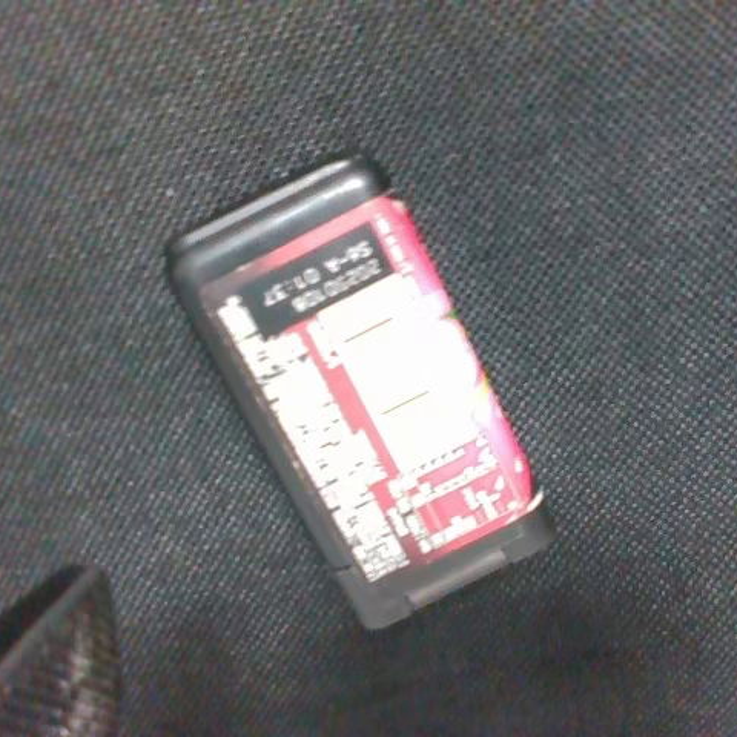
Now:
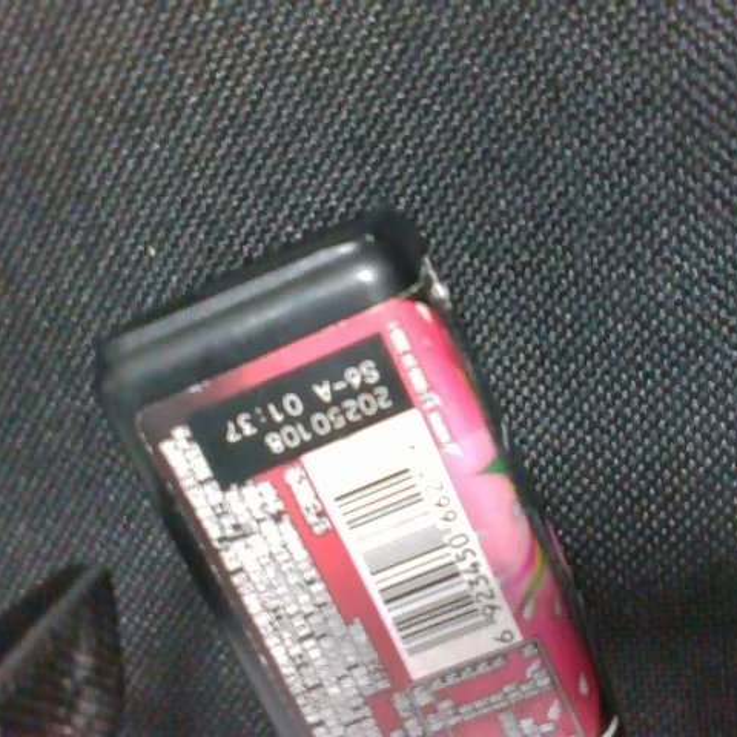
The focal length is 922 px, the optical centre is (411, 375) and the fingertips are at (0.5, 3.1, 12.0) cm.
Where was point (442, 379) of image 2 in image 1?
[413, 252]
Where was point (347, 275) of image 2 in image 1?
[344, 182]
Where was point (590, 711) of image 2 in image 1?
[523, 482]
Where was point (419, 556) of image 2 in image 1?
[402, 381]
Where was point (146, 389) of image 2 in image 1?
[208, 270]
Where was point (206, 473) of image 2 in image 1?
[251, 329]
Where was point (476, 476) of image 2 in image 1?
[439, 321]
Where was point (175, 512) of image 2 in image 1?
[230, 359]
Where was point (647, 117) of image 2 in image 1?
[538, 72]
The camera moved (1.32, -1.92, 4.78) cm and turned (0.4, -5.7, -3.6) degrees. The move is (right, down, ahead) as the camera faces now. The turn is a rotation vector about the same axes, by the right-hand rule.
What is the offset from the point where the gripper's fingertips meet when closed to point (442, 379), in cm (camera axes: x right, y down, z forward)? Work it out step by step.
In image 1: (413, 252)
Lens distortion: small
Corrected for the turn = (413, 252) rotated by (-0.4, 5.7, 3.6) degrees = (513, 261)
Parallax in y = 261 − 379 = -118 px
Pixels from centre = 261 − 375 = -114 px
Depth = (focal length × move down − pixels from centre × move ahead) / parallax = (922 × (-1.92) − (-114) × 4.78) / (-118) = (-1770.24 − (-544.92)) / (-118) = -1225.32 / (-118) = 10.4 cm
Right of the camera = (x − centre x) × depth / focal length = (442 − 411) × 10.4 / 922 = 0.3 cm
Down from the camera = (y − centre y) × depth / focal length = (379 − 375) × 10.4 / 922 = 0.0 cm
From the fingertips = (right, down, depth) − fingertips = (0.3, 0.0, 10.4) − (0.5, 3.1, 12.0) = (-0.2, -3.1, -1.6) cm
Would closing now pinch that exact spot? no
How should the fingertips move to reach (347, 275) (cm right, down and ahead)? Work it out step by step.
In image 1: (344, 182)
Lens distortion: small
Corrected for the turn = (344, 182) rotated by (-0.4, 5.7, 3.6) degrees = (448, 188)
Parallax in x = 448 − 347 = 101 px
Pixels from centre = 448 − 411 = 37 px
Depth = (focal length × move right − pixels from centre × move ahead) / parallax = (922 × 1.32 − 37 × 4.78) / 101 = (1217.04 − 176.86) / 101 = 1040.18 / 101 = 10.3 cm
Right of the camera = (x − centre x) × depth / focal length = (347 − 411) × 10.3 / 922 = -0.7 cm
Down from the camera = (y − centre y) × depth / focal length = (275 − 375) × 10.3 / 922 = -1.1 cm
From the fingertips = (right, down, depth) − fingertips = (-0.7, -1.1, 10.3) − (0.5, 3.1, 12.0) = (-1.2, -4.2, -1.7) cm
Would closing now pinch that exact spot? no
